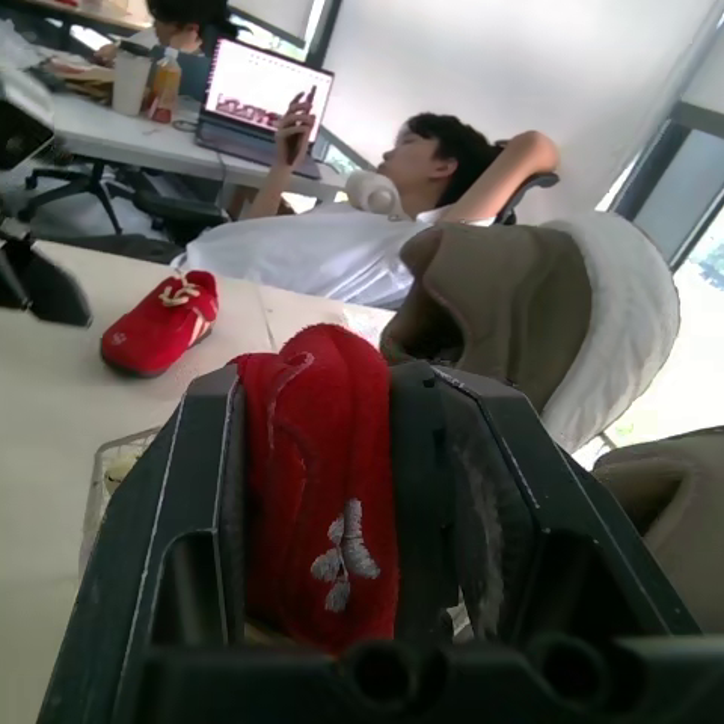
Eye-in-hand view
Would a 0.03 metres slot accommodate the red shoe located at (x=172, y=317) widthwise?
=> no
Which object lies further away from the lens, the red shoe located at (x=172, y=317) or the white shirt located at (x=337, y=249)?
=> the white shirt
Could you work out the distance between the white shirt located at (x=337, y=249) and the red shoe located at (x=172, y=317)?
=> 536 millimetres
